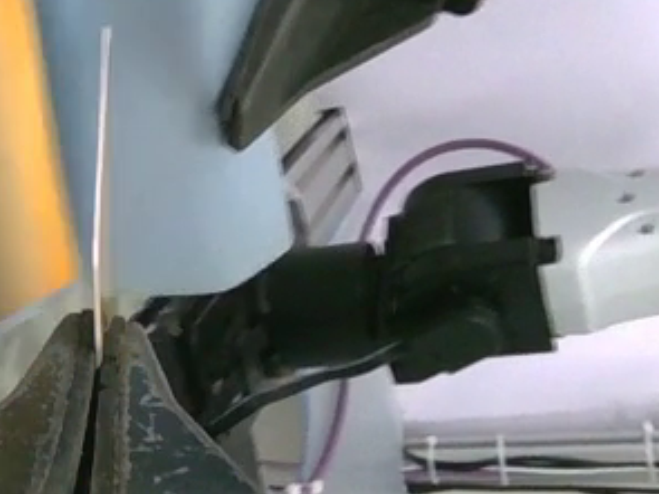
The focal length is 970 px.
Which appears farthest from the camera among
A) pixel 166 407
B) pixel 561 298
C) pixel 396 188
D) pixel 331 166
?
pixel 396 188

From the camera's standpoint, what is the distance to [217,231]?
0.21 m

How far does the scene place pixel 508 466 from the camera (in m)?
0.81

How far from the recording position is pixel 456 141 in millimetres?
760

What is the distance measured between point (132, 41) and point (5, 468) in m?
0.12

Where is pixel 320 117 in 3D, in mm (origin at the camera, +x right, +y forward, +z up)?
(-9, 733, 97)

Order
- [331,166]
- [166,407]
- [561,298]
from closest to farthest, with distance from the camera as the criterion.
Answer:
[166,407]
[561,298]
[331,166]

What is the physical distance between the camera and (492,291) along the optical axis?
1.468ft

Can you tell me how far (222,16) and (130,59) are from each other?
2.1cm

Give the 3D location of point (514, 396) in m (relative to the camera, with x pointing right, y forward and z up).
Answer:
(0.146, 0.833, -0.122)

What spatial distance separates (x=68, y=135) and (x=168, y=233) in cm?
3.2

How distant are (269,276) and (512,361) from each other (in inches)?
15.18

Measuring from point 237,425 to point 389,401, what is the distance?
0.36 m

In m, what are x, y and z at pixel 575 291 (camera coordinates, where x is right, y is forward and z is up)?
(0.102, 0.440, -0.019)

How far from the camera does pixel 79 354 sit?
118mm

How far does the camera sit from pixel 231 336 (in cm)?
45.9

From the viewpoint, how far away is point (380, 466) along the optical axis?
2.460 feet

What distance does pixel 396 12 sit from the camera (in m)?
0.24

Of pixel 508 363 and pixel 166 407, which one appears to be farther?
pixel 508 363

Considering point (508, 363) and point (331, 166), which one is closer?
point (331, 166)

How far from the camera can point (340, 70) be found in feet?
0.75

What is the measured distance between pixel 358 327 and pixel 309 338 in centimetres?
2.5

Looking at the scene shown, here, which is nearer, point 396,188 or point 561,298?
point 561,298
